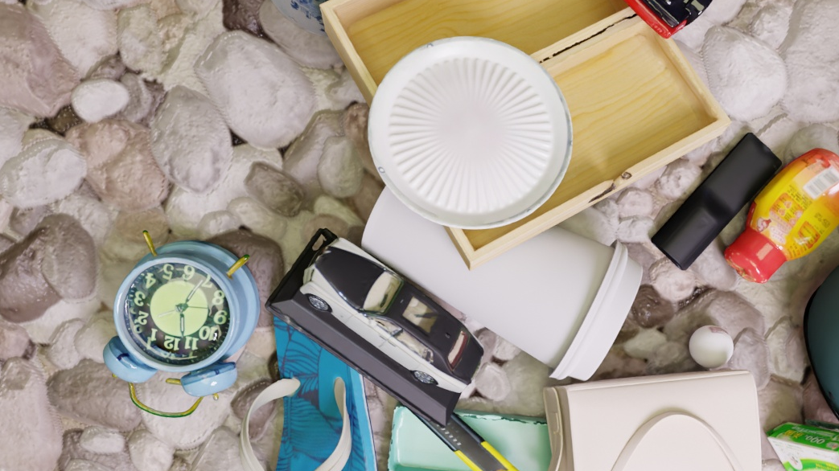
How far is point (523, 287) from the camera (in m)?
0.575
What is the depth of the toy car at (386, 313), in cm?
62.4
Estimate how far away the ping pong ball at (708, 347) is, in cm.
69.5
